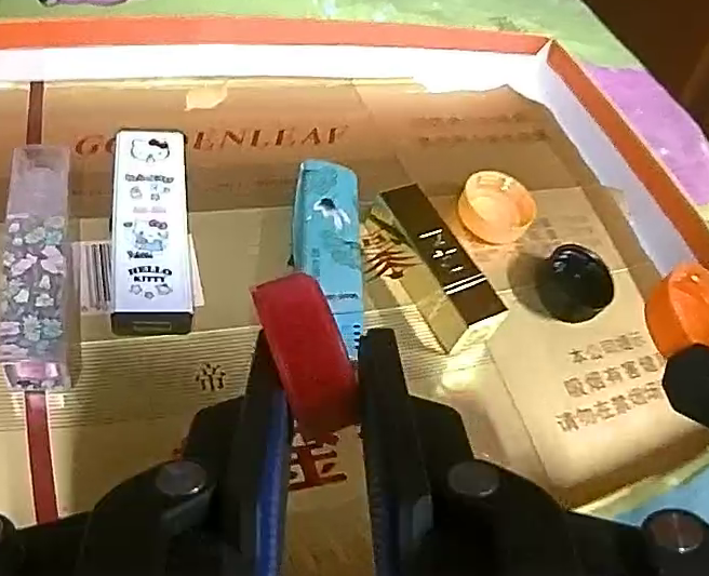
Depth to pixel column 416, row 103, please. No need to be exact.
31cm

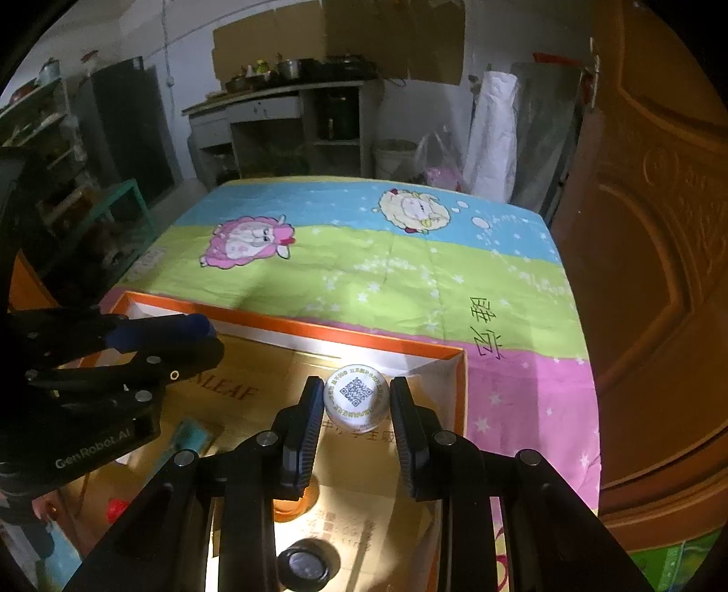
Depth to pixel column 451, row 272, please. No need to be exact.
25cm

